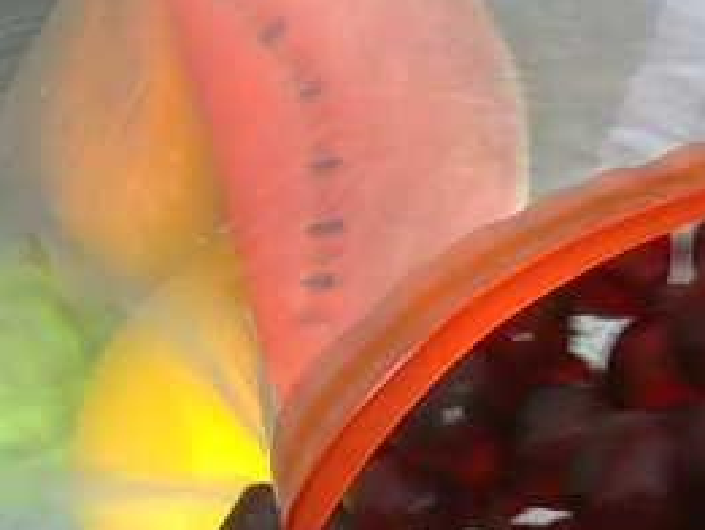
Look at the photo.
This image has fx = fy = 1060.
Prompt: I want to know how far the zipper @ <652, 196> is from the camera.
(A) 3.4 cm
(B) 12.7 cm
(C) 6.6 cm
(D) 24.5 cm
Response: (B) 12.7 cm

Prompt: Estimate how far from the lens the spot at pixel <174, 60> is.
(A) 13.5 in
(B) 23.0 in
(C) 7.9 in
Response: (A) 13.5 in

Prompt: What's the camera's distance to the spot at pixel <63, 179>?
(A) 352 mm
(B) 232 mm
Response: (A) 352 mm

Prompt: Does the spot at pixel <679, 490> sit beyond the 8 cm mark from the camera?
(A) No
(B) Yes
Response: (B) Yes

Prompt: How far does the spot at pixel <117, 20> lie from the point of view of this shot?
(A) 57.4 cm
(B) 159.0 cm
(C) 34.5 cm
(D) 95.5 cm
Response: (C) 34.5 cm

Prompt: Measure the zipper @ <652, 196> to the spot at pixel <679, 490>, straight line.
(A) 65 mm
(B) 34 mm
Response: (B) 34 mm

